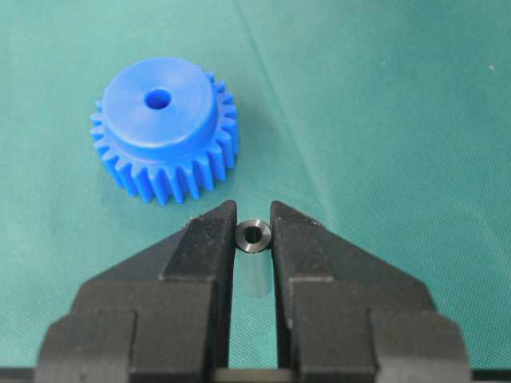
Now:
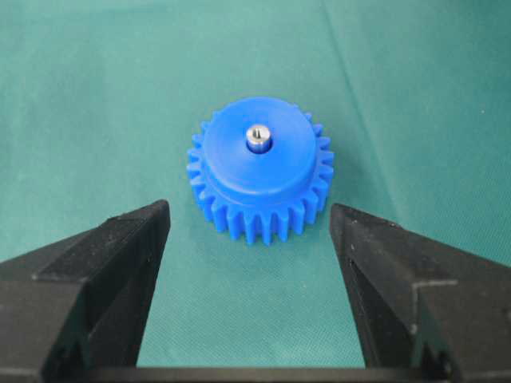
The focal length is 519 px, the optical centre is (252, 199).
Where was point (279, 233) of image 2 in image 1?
[190, 190]
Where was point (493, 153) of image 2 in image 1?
[396, 100]
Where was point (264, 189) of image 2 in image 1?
[163, 141]
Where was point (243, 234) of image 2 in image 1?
[153, 195]
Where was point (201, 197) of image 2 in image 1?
[105, 158]
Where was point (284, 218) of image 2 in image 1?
[188, 170]
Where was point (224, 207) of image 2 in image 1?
[128, 166]
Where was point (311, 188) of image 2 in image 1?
[215, 140]
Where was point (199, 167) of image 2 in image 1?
[102, 130]
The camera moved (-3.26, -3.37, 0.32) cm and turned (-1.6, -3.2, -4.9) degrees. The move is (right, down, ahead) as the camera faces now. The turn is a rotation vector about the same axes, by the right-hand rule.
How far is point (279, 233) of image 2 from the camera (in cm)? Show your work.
In image 1: (190, 190)
Lens distortion: small
Corrected for the turn = (190, 190) rotated by (1.6, 3.2, 4.9) degrees = (221, 172)
Parallax in y = 172 - 233 = -61 px
Pixels from centre = 172 - 199 = -27 px
Depth = (focal length · move down - pixels from centre · move ahead) / parallax = (519 · (-3.37) - (-27) · 0.32) / (-61) = (-1749.03 - (-8.64)) / (-61) = -1740.39 / (-61) = 28.5 cm
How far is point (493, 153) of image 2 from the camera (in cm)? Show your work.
In image 1: (396, 100)
Lens distortion: small
Corrected for the turn = (396, 100) rotated by (1.6, 3.2, 4.9) degrees = (437, 97)
Parallax in x = 437 - 493 = -56 px
Pixels from centre = 437 - 252 = 185 px
Depth = (focal length · move right - pixels from centre · move ahead) / parallax = (519 · (-3.26) - 185 · 0.32) / (-56) = (-1691.94 - 59.2) / (-56) = -1751.14 / (-56) = 31.3 cm
